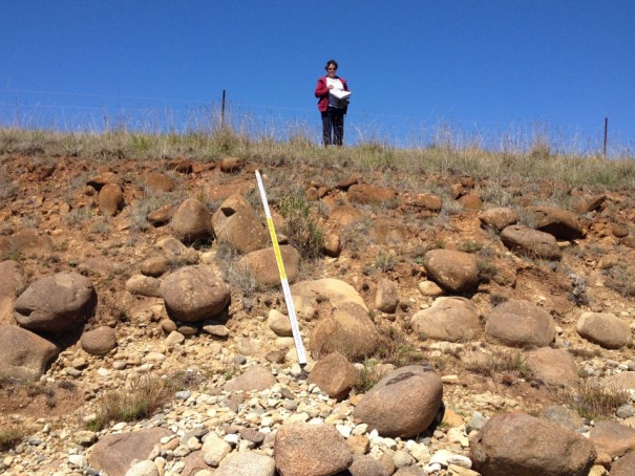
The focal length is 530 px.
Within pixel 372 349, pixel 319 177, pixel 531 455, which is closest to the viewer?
pixel 531 455

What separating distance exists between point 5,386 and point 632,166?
9.35 meters

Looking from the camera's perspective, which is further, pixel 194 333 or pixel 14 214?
pixel 14 214

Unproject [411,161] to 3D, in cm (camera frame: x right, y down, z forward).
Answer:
(148, -120, 836)

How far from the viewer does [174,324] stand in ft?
16.1

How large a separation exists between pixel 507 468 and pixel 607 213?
5.28m

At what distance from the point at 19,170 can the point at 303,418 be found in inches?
236

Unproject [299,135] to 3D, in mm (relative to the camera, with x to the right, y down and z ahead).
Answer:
(-301, -1725, 8961)

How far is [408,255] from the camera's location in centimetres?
587

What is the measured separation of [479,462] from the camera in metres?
3.11

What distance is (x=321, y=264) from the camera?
19.0 feet

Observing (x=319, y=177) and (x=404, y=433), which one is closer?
(x=404, y=433)

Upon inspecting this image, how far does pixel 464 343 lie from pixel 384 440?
5.63ft

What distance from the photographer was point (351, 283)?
18.0 ft

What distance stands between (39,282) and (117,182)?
2291 millimetres

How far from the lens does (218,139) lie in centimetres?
831

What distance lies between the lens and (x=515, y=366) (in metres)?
4.27

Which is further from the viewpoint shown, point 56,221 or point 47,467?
point 56,221

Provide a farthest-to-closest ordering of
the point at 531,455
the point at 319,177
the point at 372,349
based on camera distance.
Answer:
the point at 319,177 > the point at 372,349 > the point at 531,455

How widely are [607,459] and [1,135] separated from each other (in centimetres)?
906

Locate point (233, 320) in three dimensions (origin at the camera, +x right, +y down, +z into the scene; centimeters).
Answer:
(-79, 78, 500)

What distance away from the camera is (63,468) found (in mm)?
3406

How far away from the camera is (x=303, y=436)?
119 inches
